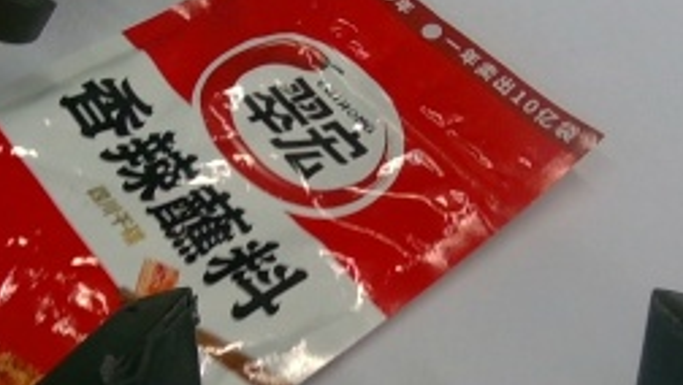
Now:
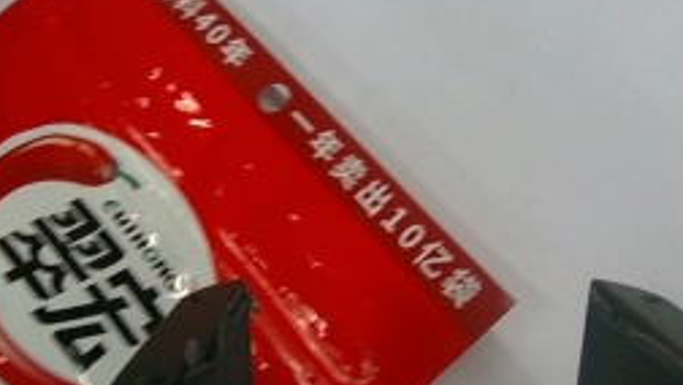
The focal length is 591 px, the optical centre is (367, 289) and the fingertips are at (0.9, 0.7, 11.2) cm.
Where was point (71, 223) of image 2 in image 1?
[295, 91]
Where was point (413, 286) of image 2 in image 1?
[535, 133]
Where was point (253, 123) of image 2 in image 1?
[419, 44]
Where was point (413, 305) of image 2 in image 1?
[536, 142]
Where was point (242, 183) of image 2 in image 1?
[414, 75]
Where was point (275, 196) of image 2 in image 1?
[437, 83]
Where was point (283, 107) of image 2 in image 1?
[439, 36]
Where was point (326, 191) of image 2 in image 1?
[472, 81]
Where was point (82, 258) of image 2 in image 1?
[304, 112]
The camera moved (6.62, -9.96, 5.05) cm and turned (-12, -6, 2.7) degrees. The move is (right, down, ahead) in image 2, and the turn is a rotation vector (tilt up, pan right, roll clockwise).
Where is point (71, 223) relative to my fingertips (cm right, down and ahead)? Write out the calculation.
In image 1: (295, 91)
Lens distortion: small
Corrected for the turn = (295, 91) rotated by (12, 6, -2.7) degrees = (340, -54)
Parallax in y = -54 - 223 = -277 px
Pixels from centre = -54 - 289 = -343 px
Depth = (focal length * move down - pixels from centre * move ahead) / parallax = (591 * (-9.96) - (-343) * 5.05) / (-277) = (-5886.36 - (-1732.15)) / (-277) = -4154.21 / (-277) = 15.0 cm
Right of the camera = (x - centre x) * depth / focal length = (71 - 367) * 15.0 / 591 = -7.5 cm
Down from the camera = (y - centre y) * depth / focal length = (223 - 289) * 15.0 / 591 = -1.7 cm
From the fingertips = (right, down, depth) - fingertips = (-7.5, -1.7, 15.0) - (0.9, 0.7, 11.2) = (-8.4, -2.4, 3.8) cm
Between the fingers? no
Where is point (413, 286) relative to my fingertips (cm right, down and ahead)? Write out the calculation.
In image 1: (535, 133)
Lens distortion: small
Corrected for the turn = (535, 133) rotated by (12, 6, -2.7) degrees = (611, -29)
Parallax in y = -29 - 286 = -315 px
Pixels from centre = -29 - 289 = -318 px
Depth = (focal length * move down - pixels from centre * move ahead) / parallax = (591 * (-9.96) - (-318) * 5.05) / (-315) = (-5886.36 - (-1605.9)) / (-315) = -4280.46 / (-315) = 13.6 cm
Right of the camera = (x - centre x) * depth / focal length = (413 - 367) * 13.6 / 591 = 1.1 cm
Down from the camera = (y - centre y) * depth / focal length = (286 - 289) * 13.6 / 591 = -0.1 cm
From the fingertips = (right, down, depth) - fingertips = (1.1, -0.1, 13.6) - (0.9, 0.7, 11.2) = (0.2, -0.8, 2.4) cm
Between the fingers? no
